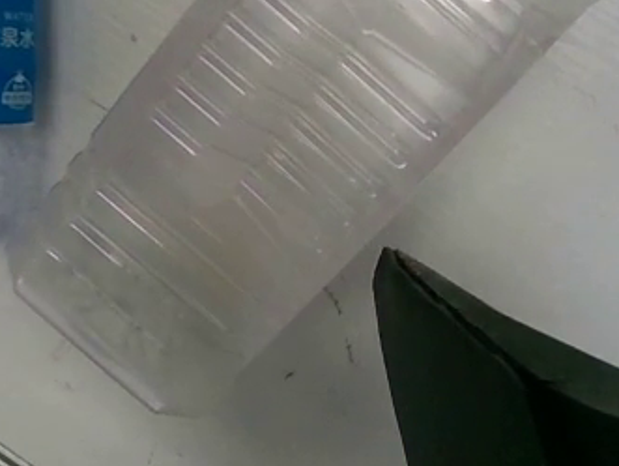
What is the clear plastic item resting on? It is lying on a pale, scuffed surface.
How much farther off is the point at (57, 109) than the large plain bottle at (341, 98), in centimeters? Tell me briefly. Around 8.4 cm deeper.
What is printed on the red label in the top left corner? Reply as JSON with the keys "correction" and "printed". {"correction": "the label is blue, not red", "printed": "white writing and a small white emblem"}
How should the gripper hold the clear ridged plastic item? Gently, so it doesn't get crushed
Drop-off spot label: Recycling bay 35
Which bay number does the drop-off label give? Bay 35
